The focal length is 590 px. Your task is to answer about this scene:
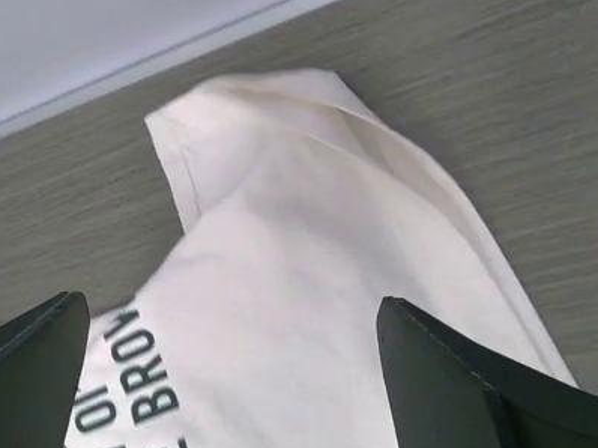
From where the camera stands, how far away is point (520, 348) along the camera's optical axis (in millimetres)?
275

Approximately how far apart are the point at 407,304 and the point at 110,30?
250 millimetres

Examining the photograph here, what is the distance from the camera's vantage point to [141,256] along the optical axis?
343 mm

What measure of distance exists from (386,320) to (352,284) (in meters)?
0.152

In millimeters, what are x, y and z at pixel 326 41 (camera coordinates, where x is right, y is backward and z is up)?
(14, -314, 96)

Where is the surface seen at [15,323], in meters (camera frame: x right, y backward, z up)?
(-0.055, -0.109, -0.019)

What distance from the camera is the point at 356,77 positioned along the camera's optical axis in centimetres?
30.8

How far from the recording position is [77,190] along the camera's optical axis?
1.184 ft

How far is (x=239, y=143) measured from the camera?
31.6 centimetres

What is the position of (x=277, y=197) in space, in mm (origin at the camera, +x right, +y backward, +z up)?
(-11, -289, 13)

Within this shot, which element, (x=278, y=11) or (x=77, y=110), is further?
(x=77, y=110)

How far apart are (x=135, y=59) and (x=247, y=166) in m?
0.103

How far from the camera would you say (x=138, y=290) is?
1.050 feet

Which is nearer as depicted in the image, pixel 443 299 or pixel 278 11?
pixel 443 299

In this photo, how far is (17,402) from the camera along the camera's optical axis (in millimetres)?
97

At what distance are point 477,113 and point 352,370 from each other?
0.455 ft

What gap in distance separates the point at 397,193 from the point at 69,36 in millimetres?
191

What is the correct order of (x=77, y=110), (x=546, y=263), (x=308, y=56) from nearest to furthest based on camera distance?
(x=546, y=263), (x=308, y=56), (x=77, y=110)

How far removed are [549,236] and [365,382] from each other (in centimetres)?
11.0

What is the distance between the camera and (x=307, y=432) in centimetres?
30.5

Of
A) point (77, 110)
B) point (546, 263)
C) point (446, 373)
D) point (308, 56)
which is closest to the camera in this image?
point (446, 373)

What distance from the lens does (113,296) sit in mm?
348
